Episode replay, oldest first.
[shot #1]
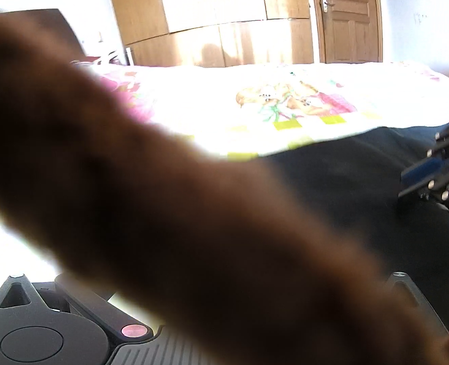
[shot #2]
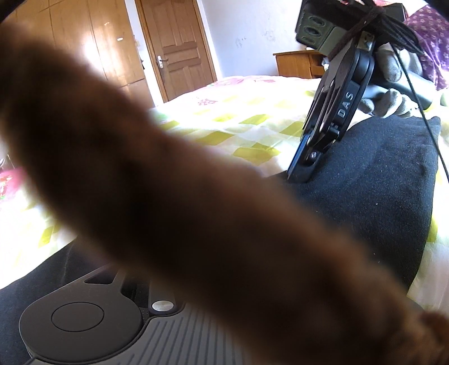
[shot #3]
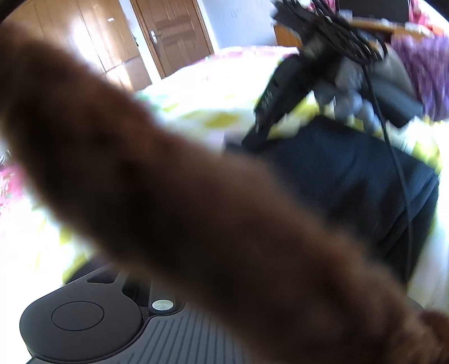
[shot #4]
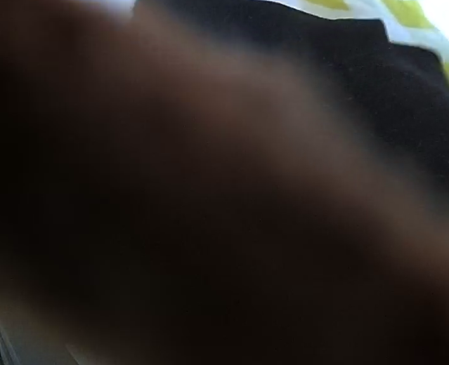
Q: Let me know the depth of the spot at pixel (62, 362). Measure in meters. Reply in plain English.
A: Looks like 0.06 meters.
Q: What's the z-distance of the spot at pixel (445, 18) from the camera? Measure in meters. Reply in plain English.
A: Close to 0.45 meters.
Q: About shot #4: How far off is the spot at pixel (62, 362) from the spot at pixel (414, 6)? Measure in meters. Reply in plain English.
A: The distance is about 0.48 meters.
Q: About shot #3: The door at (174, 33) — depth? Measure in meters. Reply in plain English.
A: Around 2.17 meters.
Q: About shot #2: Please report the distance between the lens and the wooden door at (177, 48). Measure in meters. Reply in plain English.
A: Depth: 2.37 meters.
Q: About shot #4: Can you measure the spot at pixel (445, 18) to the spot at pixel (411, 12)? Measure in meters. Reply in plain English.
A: It comes to 0.06 meters.
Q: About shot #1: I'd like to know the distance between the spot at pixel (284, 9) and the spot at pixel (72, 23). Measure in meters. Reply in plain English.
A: approx 1.66 meters
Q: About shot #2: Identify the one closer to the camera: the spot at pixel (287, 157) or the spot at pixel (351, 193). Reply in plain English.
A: It looks like the spot at pixel (351, 193) is nearer.
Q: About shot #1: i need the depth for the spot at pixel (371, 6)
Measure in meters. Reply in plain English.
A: The depth is 2.08 meters.
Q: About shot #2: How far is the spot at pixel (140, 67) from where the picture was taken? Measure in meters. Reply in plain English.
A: It's about 1.83 meters away.
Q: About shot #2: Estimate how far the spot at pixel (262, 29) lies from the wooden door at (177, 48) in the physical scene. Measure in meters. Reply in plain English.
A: My estimate is 1.22 meters.
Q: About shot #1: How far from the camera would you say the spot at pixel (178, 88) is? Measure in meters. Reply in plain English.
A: About 0.85 meters.
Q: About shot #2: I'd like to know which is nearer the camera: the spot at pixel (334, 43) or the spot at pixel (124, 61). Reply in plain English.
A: Closer: the spot at pixel (334, 43)
